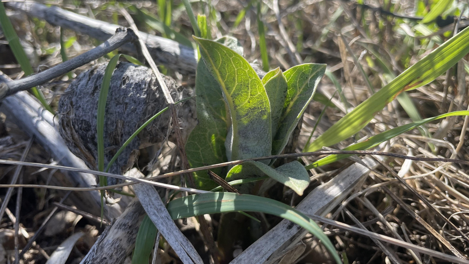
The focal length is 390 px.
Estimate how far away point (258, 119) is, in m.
0.183
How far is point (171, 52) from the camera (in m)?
0.263
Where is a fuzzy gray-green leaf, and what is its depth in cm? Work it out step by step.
Location: (209, 122)
Endpoints: (201, 189), (218, 39)
Span in the image = √((218 − 201)² + (189 − 39)²) = 151 px
Actual span ≈ 8.1 cm
Depth = focal length × actual span ÷ span in the image = 390 × 8.1 ÷ 151 = 20.9 cm
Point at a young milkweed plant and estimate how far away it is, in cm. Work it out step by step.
Location: (247, 114)
Endpoints: (235, 39), (250, 190)
Span in the image = √((250 − 235)² + (190 − 39)²) = 152 px
Actual span ≈ 7.5 cm
Depth = focal length × actual span ÷ span in the image = 390 × 7.5 ÷ 152 = 19.2 cm
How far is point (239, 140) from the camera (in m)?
0.192
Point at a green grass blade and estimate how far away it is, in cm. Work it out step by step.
Location: (102, 121)
Endpoints: (102, 223), (113, 57)
Span in the image = √((113 − 102)² + (223 − 57)²) = 166 px
Actual span ≈ 8.1 cm
Depth = focal length × actual span ÷ span in the image = 390 × 8.1 ÷ 166 = 19.0 cm
